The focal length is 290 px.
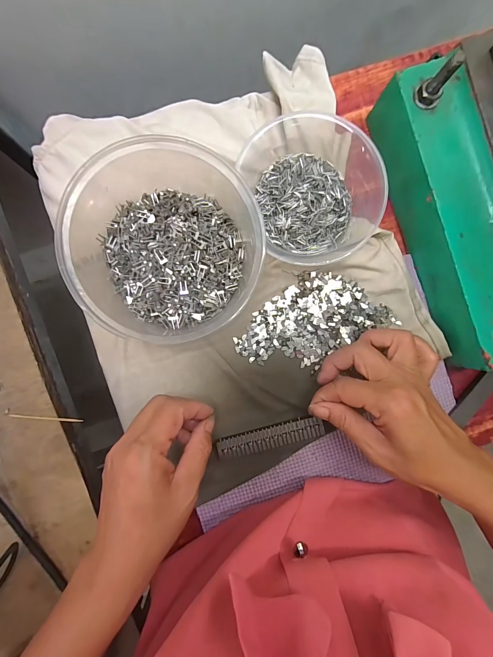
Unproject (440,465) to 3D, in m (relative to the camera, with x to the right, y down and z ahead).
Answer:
(0.131, 0.092, 0.199)

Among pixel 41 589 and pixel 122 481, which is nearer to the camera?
pixel 122 481

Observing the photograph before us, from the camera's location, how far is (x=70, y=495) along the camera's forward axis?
9.44 inches

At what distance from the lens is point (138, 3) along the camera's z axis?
33.3 centimetres

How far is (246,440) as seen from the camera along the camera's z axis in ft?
0.878

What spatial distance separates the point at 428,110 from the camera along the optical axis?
236mm

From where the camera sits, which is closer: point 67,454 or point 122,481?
point 122,481

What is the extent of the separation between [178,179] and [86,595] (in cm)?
29.9

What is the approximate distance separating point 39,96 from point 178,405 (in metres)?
0.374

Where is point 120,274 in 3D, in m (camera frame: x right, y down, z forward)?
(-0.101, -0.043, 0.235)

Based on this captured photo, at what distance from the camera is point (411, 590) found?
0.616 feet

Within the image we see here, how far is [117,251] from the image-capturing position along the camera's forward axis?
23.3 cm

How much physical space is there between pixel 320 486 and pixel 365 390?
0.333 ft

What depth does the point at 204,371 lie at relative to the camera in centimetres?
27.4

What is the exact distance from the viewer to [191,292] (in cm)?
22.4

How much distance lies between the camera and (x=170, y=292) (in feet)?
0.736

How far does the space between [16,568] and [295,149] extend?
0.431m

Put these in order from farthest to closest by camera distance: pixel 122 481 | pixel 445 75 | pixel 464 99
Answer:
1. pixel 464 99
2. pixel 445 75
3. pixel 122 481

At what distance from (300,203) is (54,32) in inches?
12.24

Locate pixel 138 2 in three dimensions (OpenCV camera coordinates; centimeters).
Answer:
(-12.2, -36.9, 33.3)

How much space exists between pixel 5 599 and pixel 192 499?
191mm

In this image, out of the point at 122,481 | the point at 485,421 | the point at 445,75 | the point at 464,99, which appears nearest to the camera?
the point at 122,481

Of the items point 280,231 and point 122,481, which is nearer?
point 122,481
